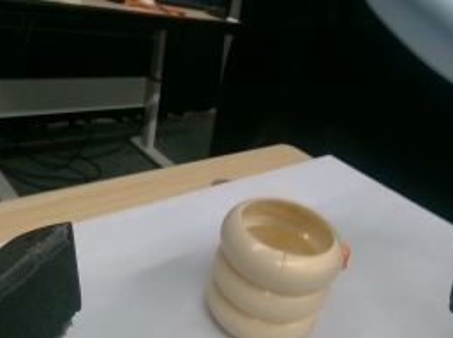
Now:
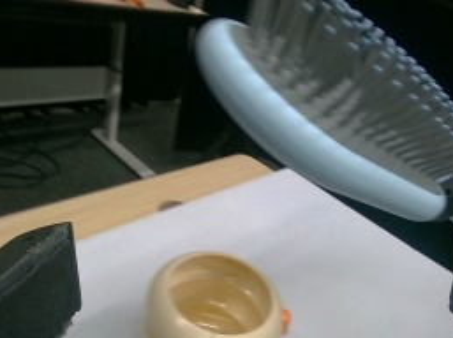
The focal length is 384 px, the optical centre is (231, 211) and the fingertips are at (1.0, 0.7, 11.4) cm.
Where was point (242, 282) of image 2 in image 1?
[303, 226]
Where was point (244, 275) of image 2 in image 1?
[305, 221]
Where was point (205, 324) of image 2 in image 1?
[277, 249]
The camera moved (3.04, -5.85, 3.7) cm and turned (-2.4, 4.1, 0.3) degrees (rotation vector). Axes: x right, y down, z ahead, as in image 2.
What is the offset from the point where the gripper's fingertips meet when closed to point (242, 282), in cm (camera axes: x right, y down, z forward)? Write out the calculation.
Same point in image 1: (303, 226)
Lens distortion: small
Without the rotation = (303, 226) rotated by (2.4, -4.1, -0.3) degrees = (275, 210)
Parallax in y = 210 - 282 = -72 px
Pixels from centre = 210 - 211 = -1 px
Depth = (focal length * move down - pixels from centre * move ahead) / parallax = (384 * (-5.85) - (-1) * 3.7) / (-72) = (-2246.4 - (-3.7)) / (-72) = -2242.7 / (-72) = 31.1 cm
Right of the camera = (x - centre x) * depth / focal length = (242 - 231) * 31.1 / 384 = 0.9 cm
Down from the camera = (y - centre y) * depth / focal length = (282 - 211) * 31.1 / 384 = 5.8 cm
Offset = (right, down, depth) - fingertips = (0.9, 5.8, 31.1) - (1.0, 0.7, 11.4) = (-0.1, 5.1, 19.7) cm
Would closing now pinch that exact spot? no
